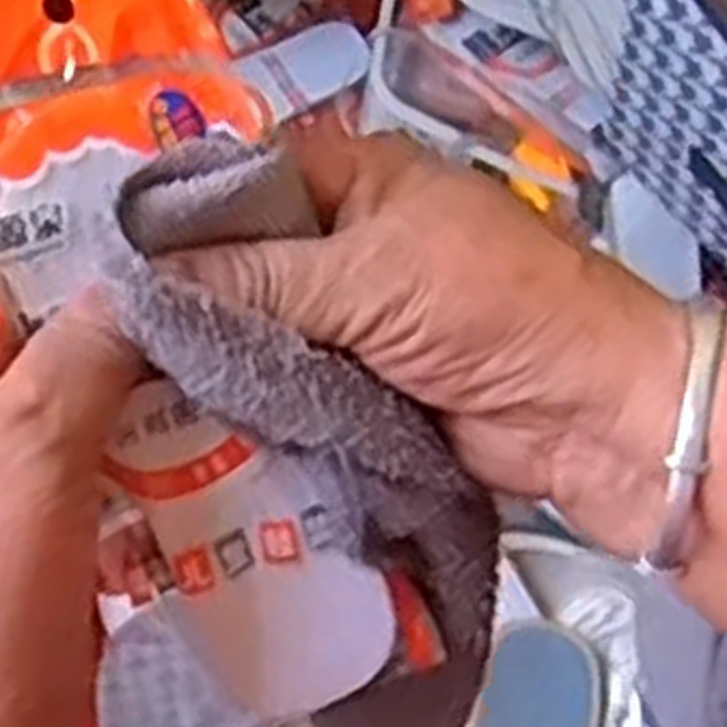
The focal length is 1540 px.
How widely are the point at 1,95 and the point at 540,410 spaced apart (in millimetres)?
133

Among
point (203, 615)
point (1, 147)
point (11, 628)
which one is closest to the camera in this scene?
point (11, 628)

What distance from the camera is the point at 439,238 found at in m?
0.332

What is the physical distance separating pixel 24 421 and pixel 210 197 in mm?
62

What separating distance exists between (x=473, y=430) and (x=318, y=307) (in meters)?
0.050

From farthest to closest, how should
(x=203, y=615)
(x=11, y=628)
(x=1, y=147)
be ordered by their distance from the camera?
(x=203, y=615)
(x=1, y=147)
(x=11, y=628)

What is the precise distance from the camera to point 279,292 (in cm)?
32.6

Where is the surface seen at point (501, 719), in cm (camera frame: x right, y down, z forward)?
(6.7, 17.2, 76.7)

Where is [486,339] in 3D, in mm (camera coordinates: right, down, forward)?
(26, -5, 326)

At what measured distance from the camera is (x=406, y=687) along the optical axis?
1.256 feet

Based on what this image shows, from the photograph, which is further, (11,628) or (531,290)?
(531,290)

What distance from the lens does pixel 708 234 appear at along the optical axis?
2.577ft

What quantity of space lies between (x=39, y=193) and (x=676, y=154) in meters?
0.484

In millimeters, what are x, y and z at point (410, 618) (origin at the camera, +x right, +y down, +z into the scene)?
(11, 60, 372)

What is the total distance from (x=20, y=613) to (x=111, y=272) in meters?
0.070

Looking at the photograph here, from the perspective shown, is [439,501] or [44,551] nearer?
[44,551]

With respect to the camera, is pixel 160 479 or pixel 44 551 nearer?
pixel 44 551

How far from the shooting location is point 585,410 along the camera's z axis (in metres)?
0.333

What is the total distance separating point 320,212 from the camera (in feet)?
1.143

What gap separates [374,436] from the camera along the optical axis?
0.338 metres

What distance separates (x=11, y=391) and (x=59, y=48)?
0.075 metres

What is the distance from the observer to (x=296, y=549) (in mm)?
355

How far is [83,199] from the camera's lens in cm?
32.8
